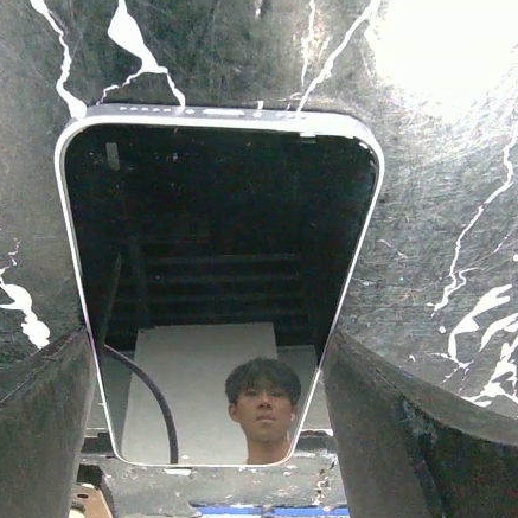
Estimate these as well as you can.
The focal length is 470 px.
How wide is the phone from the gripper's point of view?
Approx. 7.1 cm
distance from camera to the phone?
Approx. 10.9 cm
